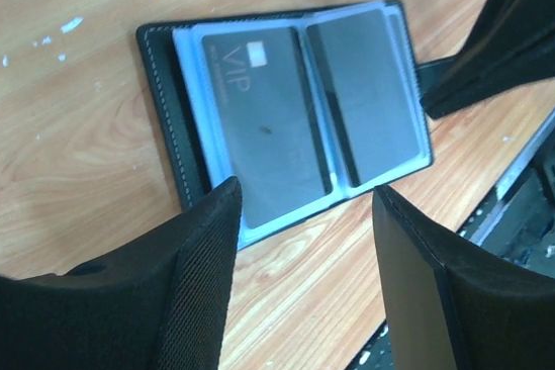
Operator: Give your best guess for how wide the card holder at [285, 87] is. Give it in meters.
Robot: Around 0.099 meters across.
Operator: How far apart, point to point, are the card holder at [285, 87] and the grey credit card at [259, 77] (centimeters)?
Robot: Straight line: 1.5 centimeters.
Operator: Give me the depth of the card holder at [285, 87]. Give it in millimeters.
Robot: Looks like 207 millimeters.
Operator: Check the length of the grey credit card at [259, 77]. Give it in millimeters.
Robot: It's about 84 millimeters long.
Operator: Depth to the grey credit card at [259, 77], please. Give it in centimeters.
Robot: It's roughly 19.8 centimeters from the lens.
